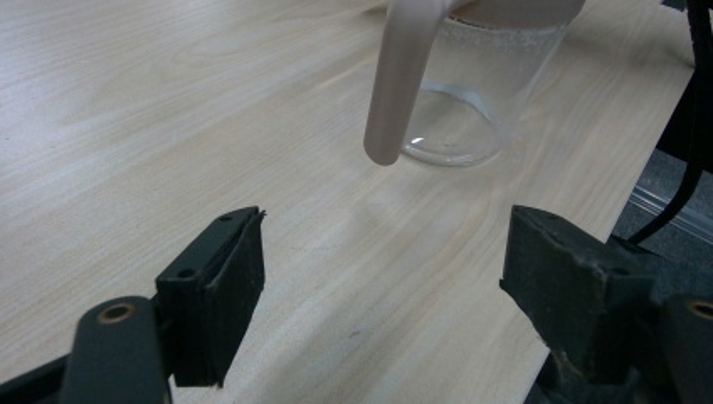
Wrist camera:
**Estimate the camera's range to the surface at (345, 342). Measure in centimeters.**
About 13.5 cm

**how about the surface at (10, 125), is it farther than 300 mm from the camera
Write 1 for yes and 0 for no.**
0

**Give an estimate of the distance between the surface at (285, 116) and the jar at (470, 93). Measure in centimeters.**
About 10.4 cm

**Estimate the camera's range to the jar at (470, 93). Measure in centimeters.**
About 16.3 cm

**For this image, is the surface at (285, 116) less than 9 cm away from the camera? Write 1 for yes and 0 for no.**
0

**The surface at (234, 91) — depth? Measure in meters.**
About 0.221 m

